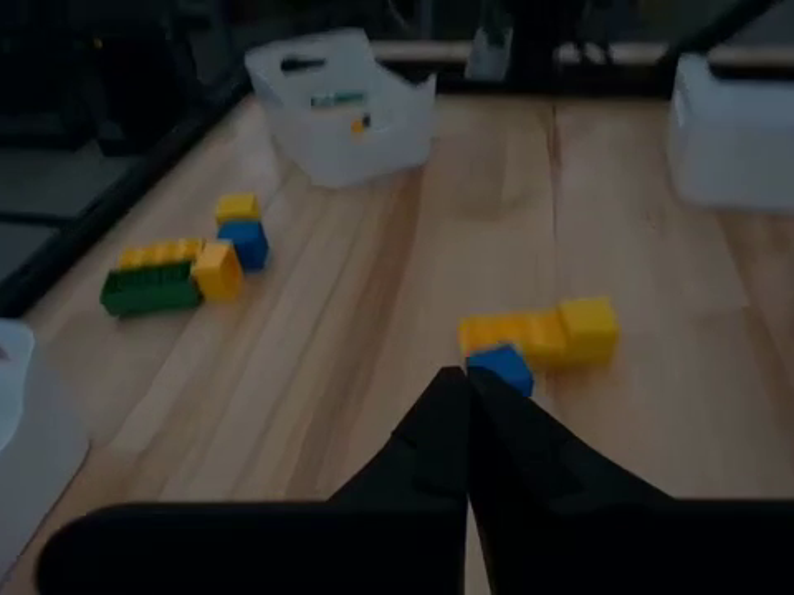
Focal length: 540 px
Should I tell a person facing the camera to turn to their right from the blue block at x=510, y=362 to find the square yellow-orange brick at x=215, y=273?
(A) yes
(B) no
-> A
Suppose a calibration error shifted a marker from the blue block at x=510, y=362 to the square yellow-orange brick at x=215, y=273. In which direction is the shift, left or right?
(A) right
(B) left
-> B
